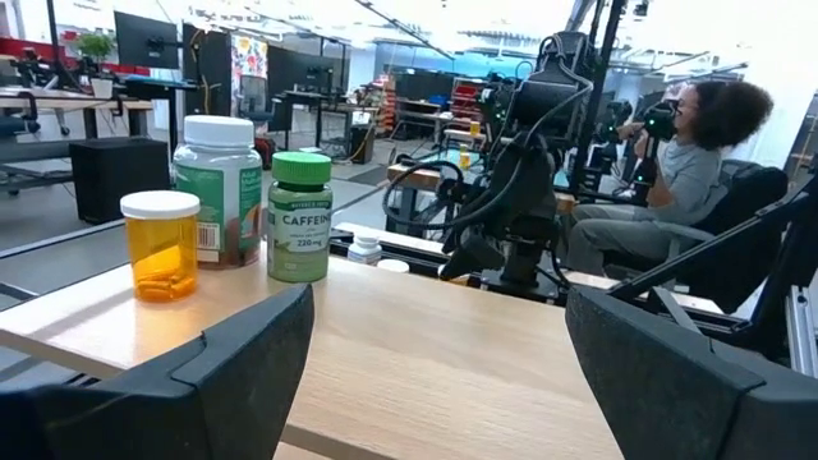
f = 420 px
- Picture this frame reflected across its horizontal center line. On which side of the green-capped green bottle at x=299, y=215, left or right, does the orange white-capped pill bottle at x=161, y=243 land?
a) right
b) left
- b)
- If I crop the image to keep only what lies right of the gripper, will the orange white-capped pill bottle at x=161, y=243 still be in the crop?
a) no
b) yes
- a)
